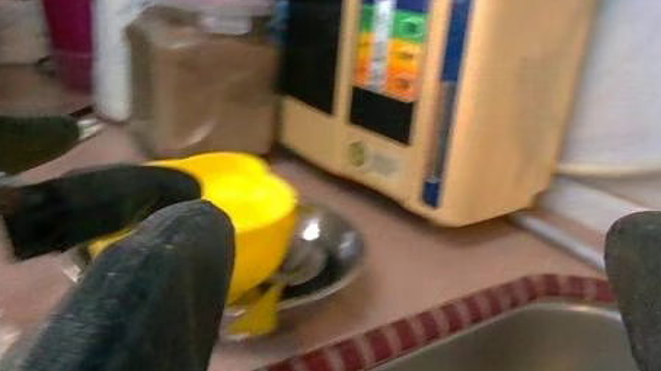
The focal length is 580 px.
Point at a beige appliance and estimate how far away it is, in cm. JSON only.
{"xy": [475, 44], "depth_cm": 36.2}
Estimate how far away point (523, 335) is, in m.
0.386
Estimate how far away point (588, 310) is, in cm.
39.1
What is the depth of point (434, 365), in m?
0.340
